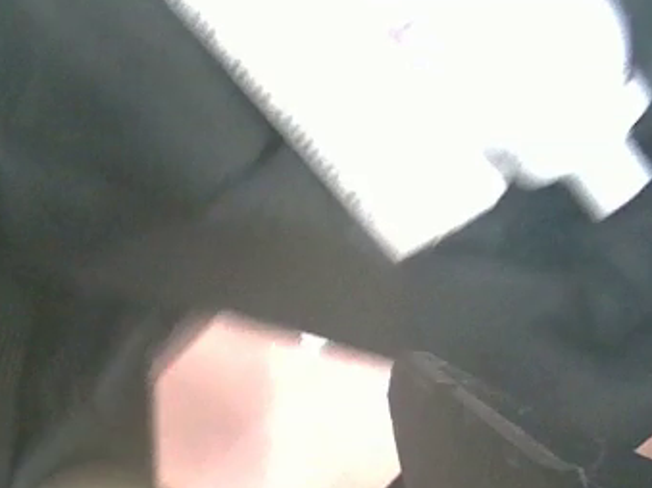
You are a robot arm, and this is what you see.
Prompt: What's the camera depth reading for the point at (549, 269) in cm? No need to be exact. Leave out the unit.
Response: 25

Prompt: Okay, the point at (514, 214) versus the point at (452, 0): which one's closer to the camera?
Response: point at (452, 0)

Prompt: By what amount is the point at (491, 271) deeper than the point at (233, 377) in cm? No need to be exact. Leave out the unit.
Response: 5

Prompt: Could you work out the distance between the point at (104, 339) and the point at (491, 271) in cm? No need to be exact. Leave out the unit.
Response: 11

